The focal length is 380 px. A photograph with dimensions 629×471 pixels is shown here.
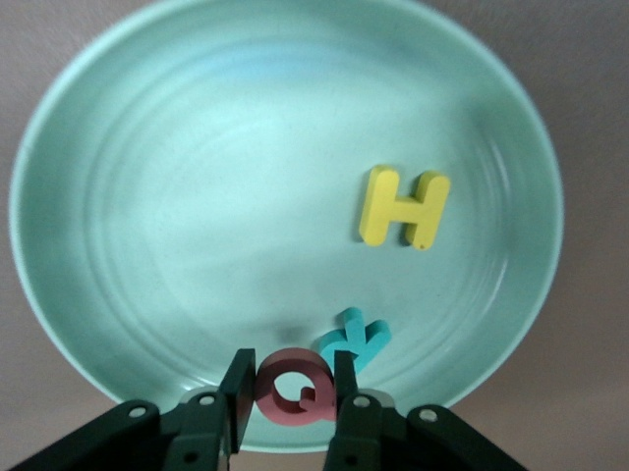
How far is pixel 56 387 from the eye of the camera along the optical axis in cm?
19.7

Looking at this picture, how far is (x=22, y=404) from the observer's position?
0.20 meters

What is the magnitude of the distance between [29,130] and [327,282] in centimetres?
12.0

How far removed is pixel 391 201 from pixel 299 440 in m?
0.13

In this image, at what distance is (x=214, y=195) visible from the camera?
0.494 feet

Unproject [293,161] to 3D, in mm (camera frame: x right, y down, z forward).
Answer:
(-9, -30, 146)

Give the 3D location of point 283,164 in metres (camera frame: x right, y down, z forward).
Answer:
(-0.013, -0.029, 0.147)

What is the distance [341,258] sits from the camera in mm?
167

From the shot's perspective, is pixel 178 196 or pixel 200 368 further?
pixel 200 368

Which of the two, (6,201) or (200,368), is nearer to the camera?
(6,201)

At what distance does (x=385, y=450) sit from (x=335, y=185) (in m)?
0.09

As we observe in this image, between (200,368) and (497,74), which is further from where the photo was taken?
(200,368)

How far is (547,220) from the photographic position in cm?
13.8

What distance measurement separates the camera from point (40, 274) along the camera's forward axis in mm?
140

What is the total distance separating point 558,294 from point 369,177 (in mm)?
122

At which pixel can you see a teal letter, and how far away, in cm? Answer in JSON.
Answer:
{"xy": [356, 339], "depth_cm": 18.0}

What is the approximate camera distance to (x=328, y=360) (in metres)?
0.18

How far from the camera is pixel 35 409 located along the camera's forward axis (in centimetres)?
20.3
